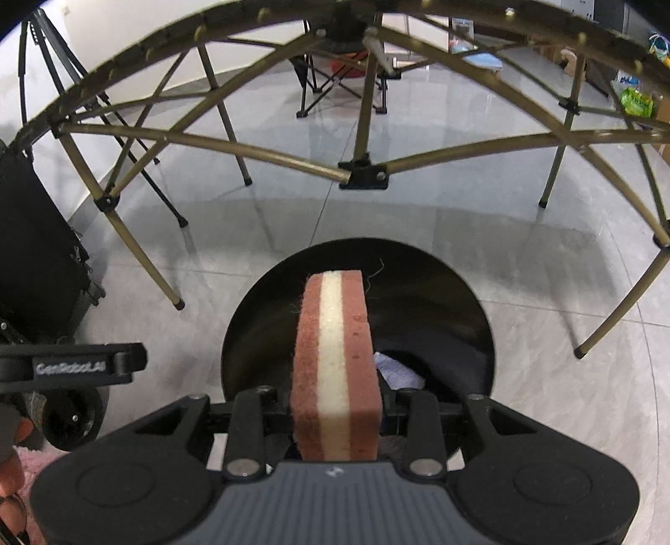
Q: Kindly provide the distance between point (522, 204) and point (277, 293). [cm]
A: About 71.3 cm
Q: Quick one: depth of point (99, 250) in cm?
A: About 81.3 cm
Q: Guess how far point (522, 204) is from the lens. [cm]
A: About 68.4 cm
Q: In terms of distance to the camera, which is greater: point (277, 293) or point (337, 154)?
A: Point (337, 154)
Q: Of point (347, 437) and point (141, 151), which sits deeper in the scene?
A: Point (141, 151)
Q: Does point (340, 303) lie beyond 7 cm of the camera?
A: Yes
Q: Quick check: how far is point (337, 154) from point (141, 151) in cm?
A: About 107.3 cm
